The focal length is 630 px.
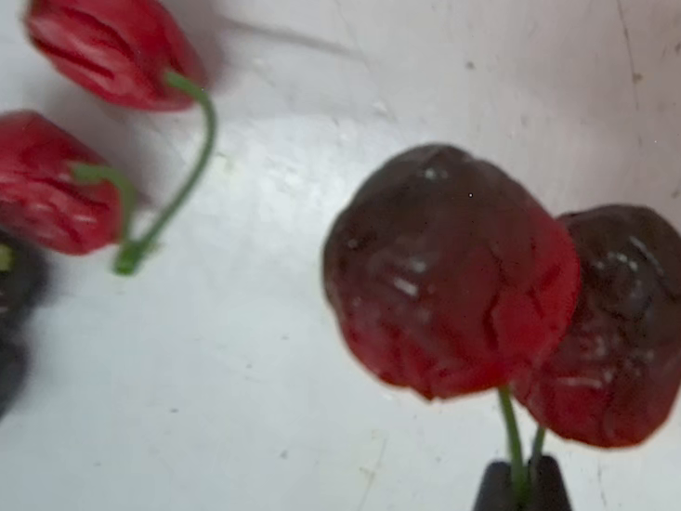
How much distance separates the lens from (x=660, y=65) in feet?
0.346

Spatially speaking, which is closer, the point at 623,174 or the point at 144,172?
the point at 623,174

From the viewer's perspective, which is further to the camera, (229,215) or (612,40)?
(229,215)

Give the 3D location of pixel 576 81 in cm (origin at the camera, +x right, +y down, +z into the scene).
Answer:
(4.5, -3.1, 11.3)

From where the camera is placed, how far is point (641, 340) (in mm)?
87

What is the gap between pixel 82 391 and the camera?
184 mm

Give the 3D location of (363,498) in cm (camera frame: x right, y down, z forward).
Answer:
(0.8, 5.3, 16.6)

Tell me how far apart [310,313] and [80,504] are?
0.085 metres

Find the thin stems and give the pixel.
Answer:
[512, 429]

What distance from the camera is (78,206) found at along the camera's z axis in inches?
5.65

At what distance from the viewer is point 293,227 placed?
0.482 ft

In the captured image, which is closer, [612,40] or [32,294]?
[612,40]

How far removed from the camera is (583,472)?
14.2cm

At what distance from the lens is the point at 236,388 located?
168 millimetres

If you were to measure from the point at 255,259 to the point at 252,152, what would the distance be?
0.023 meters

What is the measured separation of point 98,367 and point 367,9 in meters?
0.106

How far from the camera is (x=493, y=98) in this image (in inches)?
4.74

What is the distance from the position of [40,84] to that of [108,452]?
0.283ft
